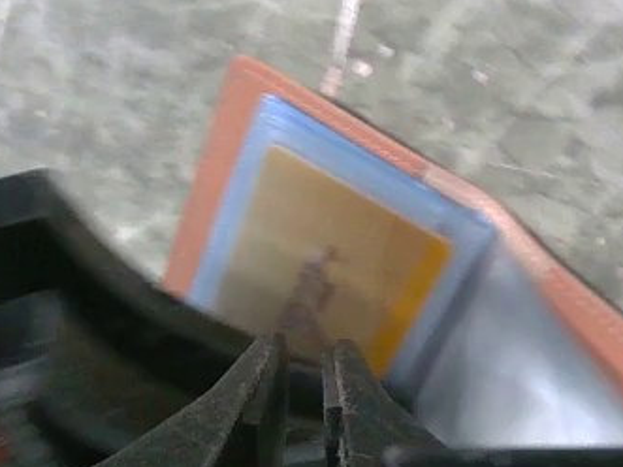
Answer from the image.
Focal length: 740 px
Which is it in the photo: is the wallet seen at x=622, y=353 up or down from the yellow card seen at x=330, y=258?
down
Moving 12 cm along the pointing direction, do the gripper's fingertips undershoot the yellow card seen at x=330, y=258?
no
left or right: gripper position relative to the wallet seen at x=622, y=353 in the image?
left
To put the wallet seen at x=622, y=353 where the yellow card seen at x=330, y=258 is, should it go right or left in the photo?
left
